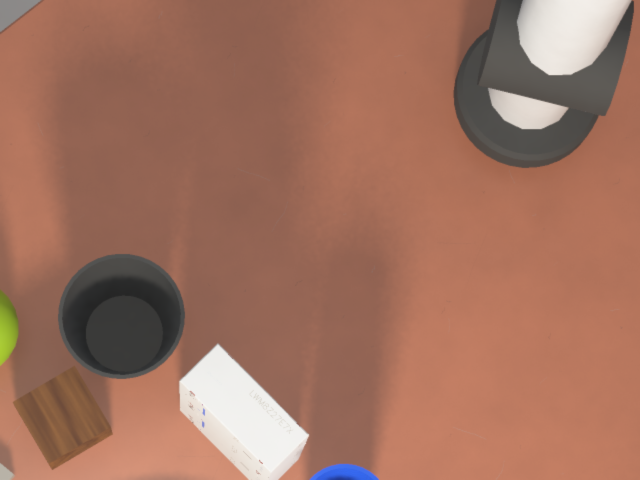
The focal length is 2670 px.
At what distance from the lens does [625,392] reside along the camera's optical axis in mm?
2036

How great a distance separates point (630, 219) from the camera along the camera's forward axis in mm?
2060

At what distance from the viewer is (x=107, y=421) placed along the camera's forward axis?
1959mm

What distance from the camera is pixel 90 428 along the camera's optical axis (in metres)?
1.96

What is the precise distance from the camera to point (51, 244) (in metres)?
2.03

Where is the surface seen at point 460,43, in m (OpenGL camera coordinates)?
(0.109, 0.153, -2.078)

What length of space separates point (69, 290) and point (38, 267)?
0.10m

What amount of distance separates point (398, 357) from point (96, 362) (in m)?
0.23

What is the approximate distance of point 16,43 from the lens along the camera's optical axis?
6.759ft

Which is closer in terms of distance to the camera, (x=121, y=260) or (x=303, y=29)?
(x=121, y=260)

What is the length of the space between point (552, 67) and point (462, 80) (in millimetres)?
189

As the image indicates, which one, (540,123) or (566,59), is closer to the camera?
(566,59)

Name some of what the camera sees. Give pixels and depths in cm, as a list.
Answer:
- cup (121, 316): 202.3 cm

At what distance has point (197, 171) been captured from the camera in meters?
2.05

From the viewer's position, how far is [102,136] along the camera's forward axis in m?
2.05

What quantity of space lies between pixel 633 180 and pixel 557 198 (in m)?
0.06

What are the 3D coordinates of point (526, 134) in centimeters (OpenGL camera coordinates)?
(15.7, 8.0, -203.1)
